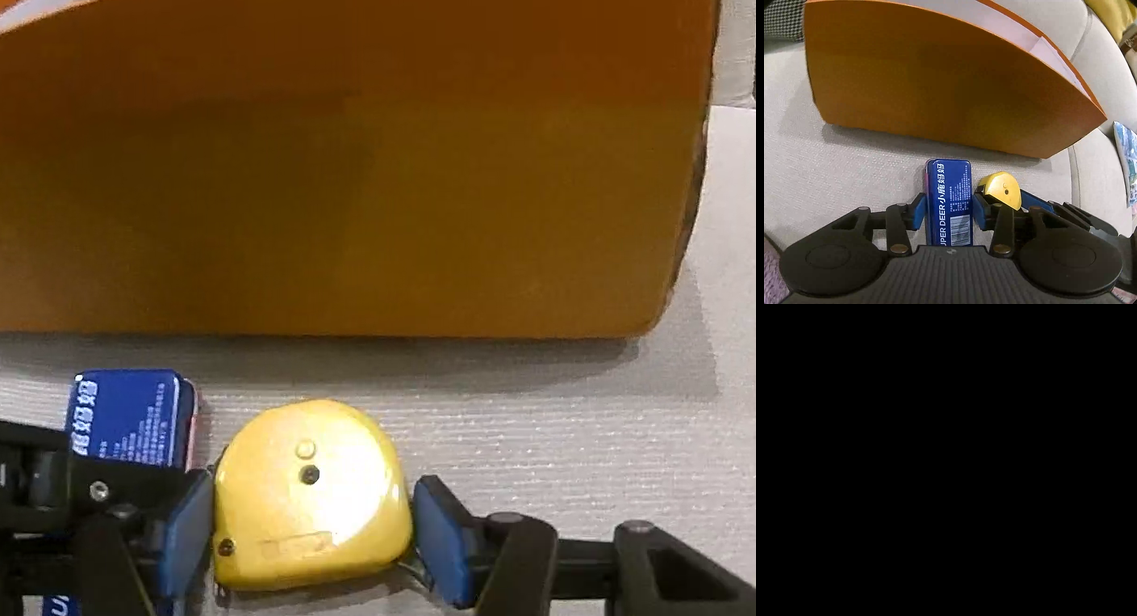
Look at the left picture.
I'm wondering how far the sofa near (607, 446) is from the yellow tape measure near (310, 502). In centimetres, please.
8.6 centimeters
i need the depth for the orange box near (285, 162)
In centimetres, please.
13.8 centimeters
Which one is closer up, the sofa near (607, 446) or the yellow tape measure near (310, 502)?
the yellow tape measure
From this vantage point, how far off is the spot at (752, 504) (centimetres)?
13.5 centimeters
